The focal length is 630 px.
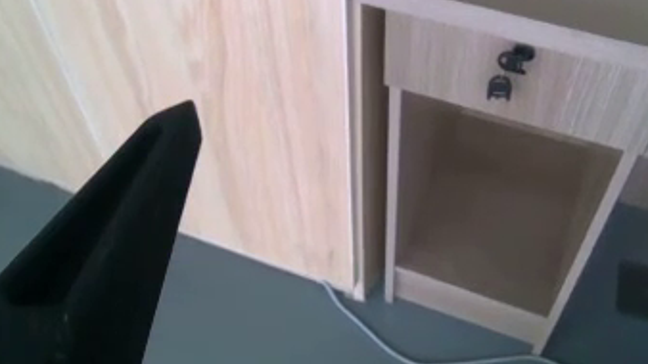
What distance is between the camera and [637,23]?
0.505m

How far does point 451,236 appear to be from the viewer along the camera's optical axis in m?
0.972

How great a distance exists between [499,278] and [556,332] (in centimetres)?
14.7

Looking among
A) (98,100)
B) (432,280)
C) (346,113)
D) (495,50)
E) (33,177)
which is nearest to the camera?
(495,50)

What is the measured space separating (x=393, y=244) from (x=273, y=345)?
26.6cm

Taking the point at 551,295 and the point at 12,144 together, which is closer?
the point at 551,295

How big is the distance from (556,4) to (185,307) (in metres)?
0.760

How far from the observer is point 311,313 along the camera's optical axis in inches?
40.47

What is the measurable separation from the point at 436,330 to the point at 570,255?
10.24 inches

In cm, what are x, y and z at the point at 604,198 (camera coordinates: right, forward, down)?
(30.5, 66.7, 1.8)

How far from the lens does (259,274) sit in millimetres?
1072

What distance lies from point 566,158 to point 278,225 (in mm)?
493

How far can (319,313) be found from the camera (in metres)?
1.027

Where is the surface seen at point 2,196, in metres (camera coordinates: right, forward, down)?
(-0.576, 1.193, 0.024)

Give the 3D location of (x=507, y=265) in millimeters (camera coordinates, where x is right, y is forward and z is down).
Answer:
(274, 938, 125)

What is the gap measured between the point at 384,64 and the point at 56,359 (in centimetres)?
62.7

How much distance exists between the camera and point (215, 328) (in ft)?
3.367

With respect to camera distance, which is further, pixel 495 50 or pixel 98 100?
pixel 98 100

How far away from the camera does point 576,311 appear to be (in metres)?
0.992

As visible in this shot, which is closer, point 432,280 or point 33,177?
point 432,280

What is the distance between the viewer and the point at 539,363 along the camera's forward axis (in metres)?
0.952

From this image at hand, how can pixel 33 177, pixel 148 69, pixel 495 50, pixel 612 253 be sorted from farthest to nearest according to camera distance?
pixel 33 177 > pixel 612 253 > pixel 148 69 > pixel 495 50

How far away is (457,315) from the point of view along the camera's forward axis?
39.03 inches
